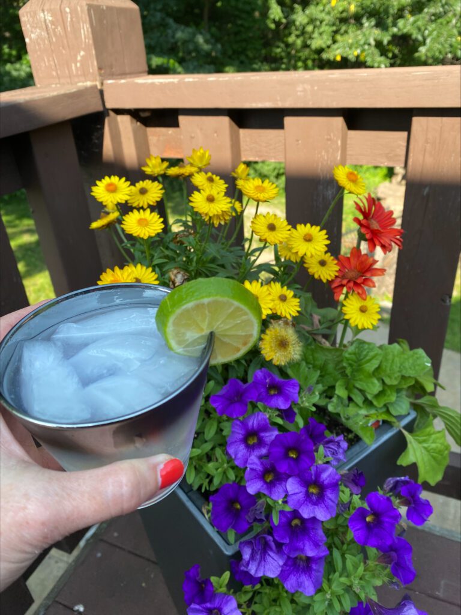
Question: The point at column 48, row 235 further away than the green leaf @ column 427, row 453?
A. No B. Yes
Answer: B

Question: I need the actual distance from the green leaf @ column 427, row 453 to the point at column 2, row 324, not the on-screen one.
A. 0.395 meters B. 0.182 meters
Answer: A

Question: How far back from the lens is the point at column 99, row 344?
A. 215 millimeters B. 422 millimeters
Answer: B

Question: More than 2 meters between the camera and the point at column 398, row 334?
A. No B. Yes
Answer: A

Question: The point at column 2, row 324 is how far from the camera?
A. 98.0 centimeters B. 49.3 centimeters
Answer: B

